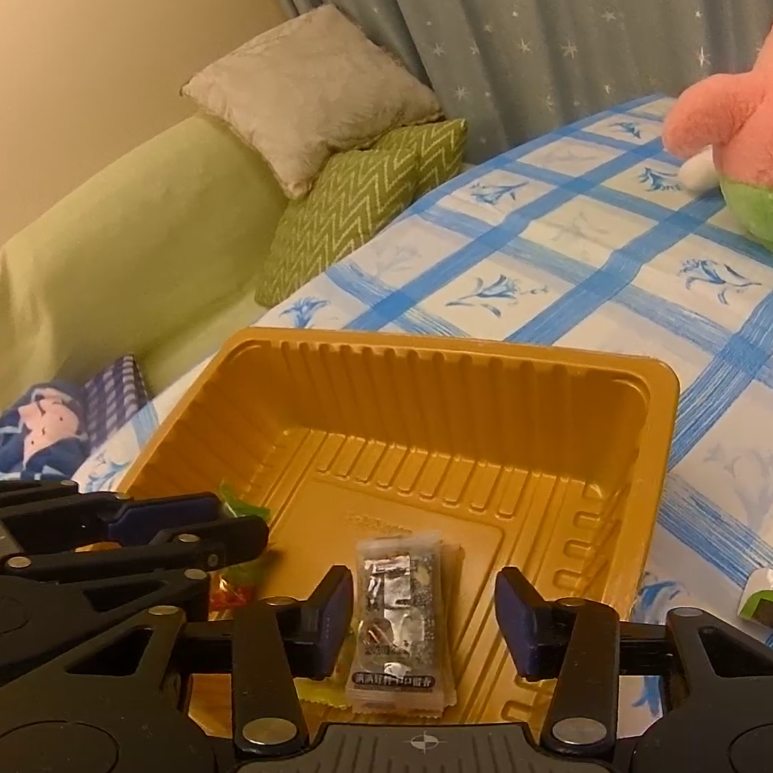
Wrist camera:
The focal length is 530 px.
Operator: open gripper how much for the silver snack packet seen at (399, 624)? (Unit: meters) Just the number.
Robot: 0.039
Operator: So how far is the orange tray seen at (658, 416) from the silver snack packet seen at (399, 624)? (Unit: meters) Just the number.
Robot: 0.139
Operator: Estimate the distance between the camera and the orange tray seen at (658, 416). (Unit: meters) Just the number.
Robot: 0.194
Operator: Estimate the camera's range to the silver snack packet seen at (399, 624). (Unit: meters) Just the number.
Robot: 0.222
